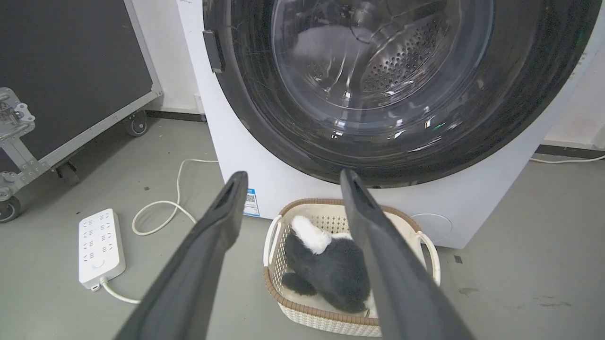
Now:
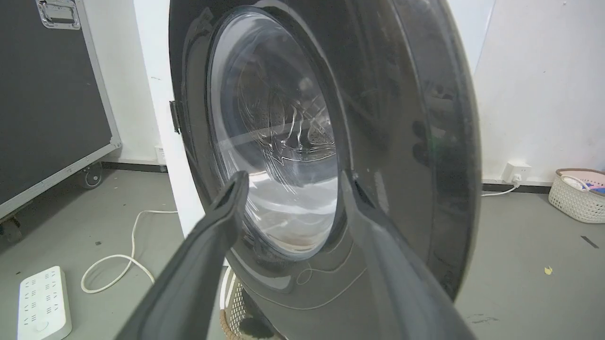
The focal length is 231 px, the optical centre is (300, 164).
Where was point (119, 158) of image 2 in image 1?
[161, 107]
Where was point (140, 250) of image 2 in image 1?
[184, 197]
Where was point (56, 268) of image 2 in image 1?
[110, 210]
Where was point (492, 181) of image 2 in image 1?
[579, 145]
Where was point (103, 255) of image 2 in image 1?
[151, 200]
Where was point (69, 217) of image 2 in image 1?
[120, 163]
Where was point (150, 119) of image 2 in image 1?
[188, 65]
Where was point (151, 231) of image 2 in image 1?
[194, 179]
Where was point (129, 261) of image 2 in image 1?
[175, 207]
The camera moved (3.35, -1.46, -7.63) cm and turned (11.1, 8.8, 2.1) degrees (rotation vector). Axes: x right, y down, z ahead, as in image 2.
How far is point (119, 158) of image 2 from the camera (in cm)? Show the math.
In image 1: (161, 107)
Lens distortion: small
Corrected for the turn = (161, 107) rotated by (-11.1, -8.8, -2.1) degrees = (111, 155)
Disparity in x = 111 - 119 = -8 px, too small to triangulate
Depth: about 116.2 cm
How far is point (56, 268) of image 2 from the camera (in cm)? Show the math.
In image 1: (110, 210)
Lens distortion: too large to triangulate
Depth: about 62.3 cm
